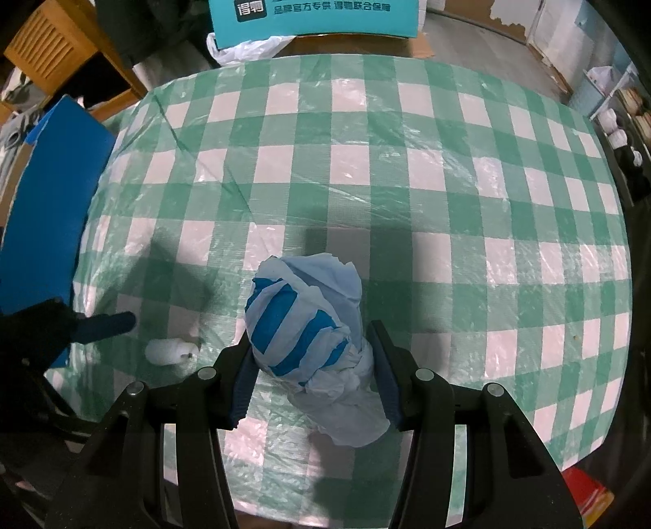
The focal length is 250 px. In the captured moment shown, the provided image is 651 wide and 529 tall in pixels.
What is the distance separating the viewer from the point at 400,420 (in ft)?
0.200

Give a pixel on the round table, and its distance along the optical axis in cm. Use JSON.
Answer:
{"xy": [468, 170], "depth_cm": 16.3}

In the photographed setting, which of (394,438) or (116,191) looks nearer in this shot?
(394,438)

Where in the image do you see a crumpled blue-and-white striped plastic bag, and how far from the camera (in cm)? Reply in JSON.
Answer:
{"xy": [303, 322], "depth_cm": 8.1}

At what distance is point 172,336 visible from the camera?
16.4 centimetres

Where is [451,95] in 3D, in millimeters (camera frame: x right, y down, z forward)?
(123, -152, 164)

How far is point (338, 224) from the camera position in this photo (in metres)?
0.171

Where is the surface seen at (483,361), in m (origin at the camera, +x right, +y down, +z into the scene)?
(0.117, 0.069, 0.137)

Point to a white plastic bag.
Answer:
[244,50]

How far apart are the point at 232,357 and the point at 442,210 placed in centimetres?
16.4

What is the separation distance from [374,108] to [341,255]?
12.8 centimetres

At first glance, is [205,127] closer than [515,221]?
No

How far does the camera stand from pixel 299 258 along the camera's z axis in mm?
98

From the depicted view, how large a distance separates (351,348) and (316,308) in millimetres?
22

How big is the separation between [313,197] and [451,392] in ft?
0.493

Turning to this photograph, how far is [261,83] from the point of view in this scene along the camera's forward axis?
0.190m

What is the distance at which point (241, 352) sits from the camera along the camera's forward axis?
3.46 inches

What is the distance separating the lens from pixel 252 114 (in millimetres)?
192

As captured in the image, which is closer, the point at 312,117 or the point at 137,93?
the point at 312,117

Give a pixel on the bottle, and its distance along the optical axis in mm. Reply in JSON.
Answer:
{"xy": [168, 350], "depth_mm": 149}

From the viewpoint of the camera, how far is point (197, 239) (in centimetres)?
17.8
